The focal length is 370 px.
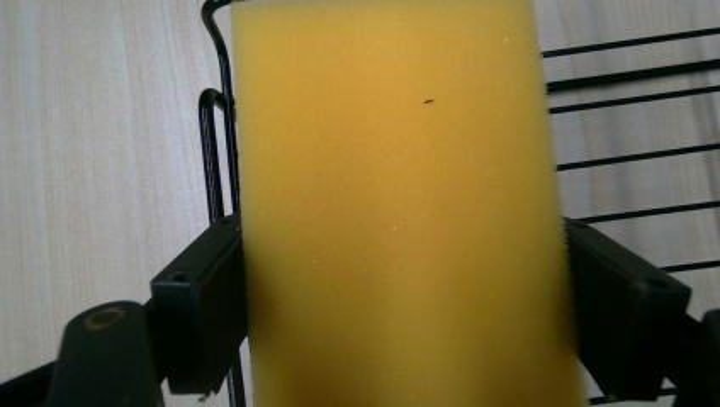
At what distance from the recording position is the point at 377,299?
0.068 metres

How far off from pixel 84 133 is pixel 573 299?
18.4 cm

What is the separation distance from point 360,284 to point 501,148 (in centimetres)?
3.7

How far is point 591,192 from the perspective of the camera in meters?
0.145

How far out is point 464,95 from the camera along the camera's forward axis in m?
0.070

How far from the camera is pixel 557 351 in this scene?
7.2 cm

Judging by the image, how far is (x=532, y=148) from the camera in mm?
72

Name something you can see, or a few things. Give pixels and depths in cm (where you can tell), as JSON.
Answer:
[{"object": "rack wires", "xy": [637, 100]}, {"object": "sponge", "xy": [394, 204], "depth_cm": 6.9}]

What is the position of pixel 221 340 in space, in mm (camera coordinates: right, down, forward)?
(-27, 27, 73)

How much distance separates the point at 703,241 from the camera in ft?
0.471

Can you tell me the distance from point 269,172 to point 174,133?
0.329 ft

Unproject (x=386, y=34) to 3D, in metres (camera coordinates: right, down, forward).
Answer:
(0.005, -0.033, 0.071)

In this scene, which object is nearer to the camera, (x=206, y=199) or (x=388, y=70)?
(x=388, y=70)

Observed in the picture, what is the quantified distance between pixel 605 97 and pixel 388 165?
0.416 ft

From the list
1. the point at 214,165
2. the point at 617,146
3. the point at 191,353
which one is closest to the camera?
the point at 191,353

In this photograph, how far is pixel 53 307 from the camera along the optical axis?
0.150m

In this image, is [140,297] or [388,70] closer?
[388,70]

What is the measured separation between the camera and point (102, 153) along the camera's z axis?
153mm
